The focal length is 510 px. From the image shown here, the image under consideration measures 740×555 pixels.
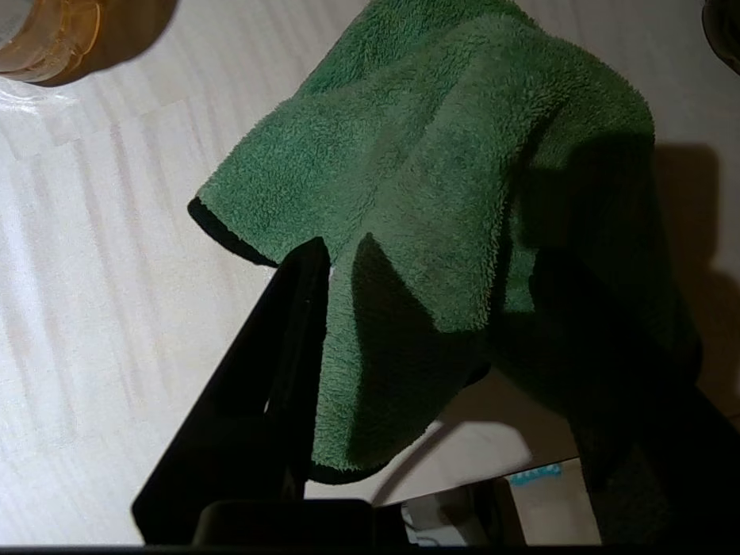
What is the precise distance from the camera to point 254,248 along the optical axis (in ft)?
0.58

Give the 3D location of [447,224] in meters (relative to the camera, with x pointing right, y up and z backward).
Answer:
(0.019, 0.013, -0.122)

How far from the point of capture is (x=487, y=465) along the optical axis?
0.766 ft

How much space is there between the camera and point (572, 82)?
0.420ft

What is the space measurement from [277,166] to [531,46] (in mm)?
87

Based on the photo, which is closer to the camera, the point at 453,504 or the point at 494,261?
the point at 494,261

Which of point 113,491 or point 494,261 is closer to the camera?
point 494,261

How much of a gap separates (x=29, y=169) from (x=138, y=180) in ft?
0.18

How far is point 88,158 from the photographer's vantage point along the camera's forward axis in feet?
0.80

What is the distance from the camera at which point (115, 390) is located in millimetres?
254

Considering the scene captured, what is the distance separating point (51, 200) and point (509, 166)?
223mm

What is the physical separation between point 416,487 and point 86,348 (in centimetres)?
17.3

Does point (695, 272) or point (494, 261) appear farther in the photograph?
point (695, 272)

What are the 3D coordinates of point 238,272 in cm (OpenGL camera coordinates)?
(-6.1, 0.2, -23.9)

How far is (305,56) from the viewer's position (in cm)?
22.5

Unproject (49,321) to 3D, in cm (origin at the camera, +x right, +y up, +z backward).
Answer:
(-15.6, -2.1, -25.4)

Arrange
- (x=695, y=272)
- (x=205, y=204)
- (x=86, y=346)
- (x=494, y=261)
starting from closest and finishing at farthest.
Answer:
(x=494, y=261), (x=205, y=204), (x=695, y=272), (x=86, y=346)

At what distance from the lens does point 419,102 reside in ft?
0.48

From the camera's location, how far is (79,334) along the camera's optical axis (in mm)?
253

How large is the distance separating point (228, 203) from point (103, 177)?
10.5cm

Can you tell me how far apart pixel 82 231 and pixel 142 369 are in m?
0.07

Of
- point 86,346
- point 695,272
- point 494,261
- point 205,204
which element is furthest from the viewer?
point 86,346

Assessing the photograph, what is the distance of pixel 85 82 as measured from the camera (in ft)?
0.78
